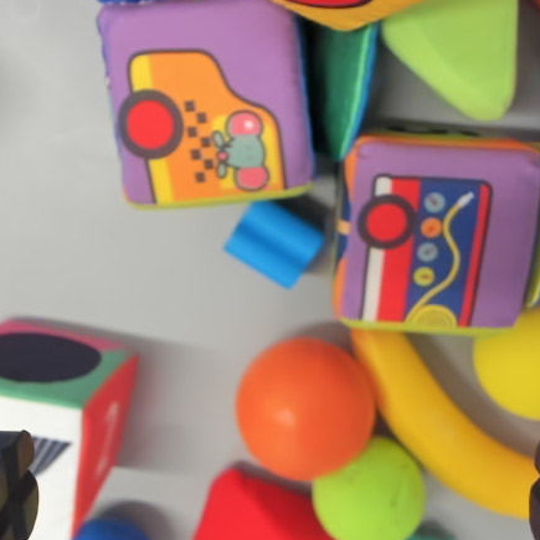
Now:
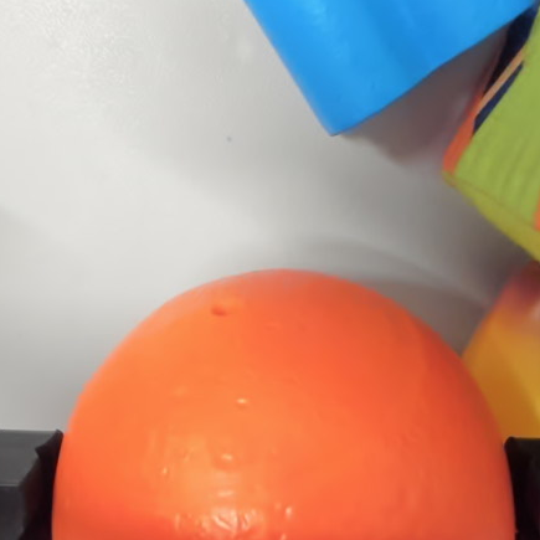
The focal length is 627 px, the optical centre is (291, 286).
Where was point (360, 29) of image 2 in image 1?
[280, 263]
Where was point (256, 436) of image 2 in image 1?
[291, 386]
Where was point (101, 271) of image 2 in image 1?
[232, 354]
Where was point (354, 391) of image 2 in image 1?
[313, 365]
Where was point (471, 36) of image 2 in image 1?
[311, 253]
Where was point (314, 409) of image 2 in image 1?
[303, 374]
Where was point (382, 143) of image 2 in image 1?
[311, 272]
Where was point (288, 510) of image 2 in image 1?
[305, 400]
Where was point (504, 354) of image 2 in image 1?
[376, 332]
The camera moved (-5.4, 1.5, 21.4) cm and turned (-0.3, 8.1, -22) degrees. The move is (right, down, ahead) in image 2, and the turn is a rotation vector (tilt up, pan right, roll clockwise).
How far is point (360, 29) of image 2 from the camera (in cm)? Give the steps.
In image 1: (280, 263)
Lens distortion: small
Corrected for the turn = (280, 263) rotated by (0.3, -8.1, 22) degrees = (203, 240)
Shift in y = 240 − 29 = 211 px
Pixels from centre = 240 − 286 = -46 px
Depth = (focal length × move down − pixels from centre × move ahead) ÷ shift = (627 × 1.5 − (-46) × 21.4) ÷ 211 = (940.5 − (-984.4)) ÷ 211 = 1924.9 ÷ 211 = 9.1 cm
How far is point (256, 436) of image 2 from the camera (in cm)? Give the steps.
In image 1: (291, 386)
Lens distortion: small
Corrected for the turn = (291, 386) rotated by (0.3, -8.1, 22) degrees = (166, 360)
Shift in x = 166 − 256 = -90 px
Pixels from centre = 166 − 291 = -125 px
Depth = (focal length × move right − pixels from centre × move ahead) ÷ shift = (627 × (-5.4) − (-125) × 21.4) ÷ (-90) = (-3385.8 − (-2675)) ÷ (-90) = -710.8 ÷ (-90) = 7.9 cm
